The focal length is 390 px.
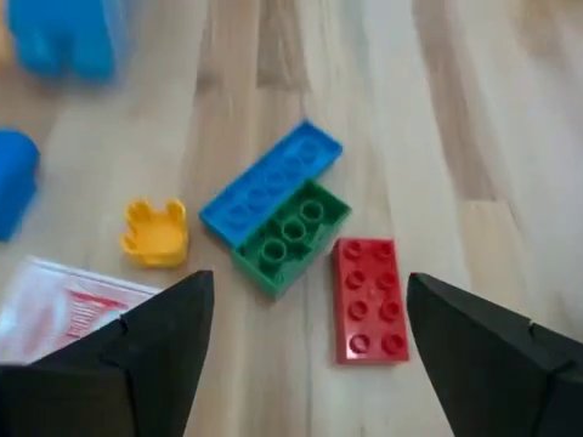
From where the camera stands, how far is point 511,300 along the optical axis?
23.3 cm

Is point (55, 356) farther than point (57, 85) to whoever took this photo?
No

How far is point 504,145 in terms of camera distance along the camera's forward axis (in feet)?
0.94

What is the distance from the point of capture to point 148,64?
0.28 metres

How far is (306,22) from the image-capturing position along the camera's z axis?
324 mm

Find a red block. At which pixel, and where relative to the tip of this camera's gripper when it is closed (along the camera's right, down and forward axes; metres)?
(371, 299), offset (0.035, 0.022, 0.094)

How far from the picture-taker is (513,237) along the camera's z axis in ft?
0.83

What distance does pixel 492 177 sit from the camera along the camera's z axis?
10.73 inches

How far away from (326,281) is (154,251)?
9.5 cm

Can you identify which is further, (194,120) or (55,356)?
(194,120)

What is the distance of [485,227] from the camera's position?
25.4cm

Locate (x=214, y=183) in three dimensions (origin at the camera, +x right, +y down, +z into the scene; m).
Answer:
(-0.048, -0.022, 0.245)

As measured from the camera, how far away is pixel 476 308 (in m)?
0.08

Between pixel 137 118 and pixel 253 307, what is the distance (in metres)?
0.15

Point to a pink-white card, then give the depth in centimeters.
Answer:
(56, 318), 17.9 centimeters

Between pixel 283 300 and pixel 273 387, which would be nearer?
pixel 273 387

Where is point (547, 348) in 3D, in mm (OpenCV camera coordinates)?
(42, 21, 66)

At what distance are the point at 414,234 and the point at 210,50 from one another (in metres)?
0.20

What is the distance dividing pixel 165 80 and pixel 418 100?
7.29 inches
